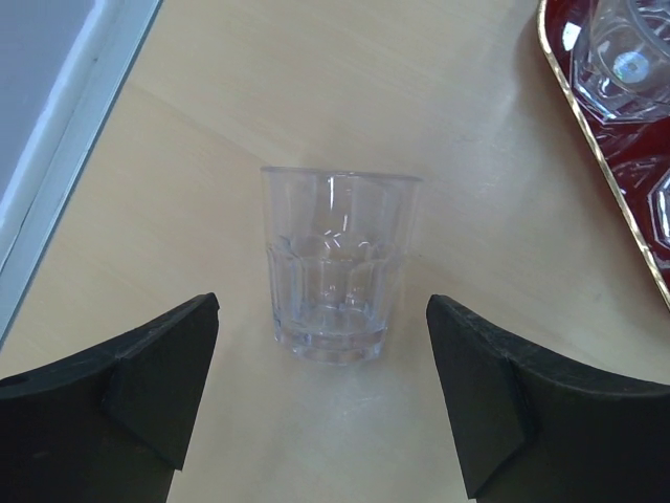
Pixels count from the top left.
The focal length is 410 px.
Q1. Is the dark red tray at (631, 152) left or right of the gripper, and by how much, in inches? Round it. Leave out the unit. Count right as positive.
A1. 5

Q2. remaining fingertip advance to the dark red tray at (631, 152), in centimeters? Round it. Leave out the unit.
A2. 5

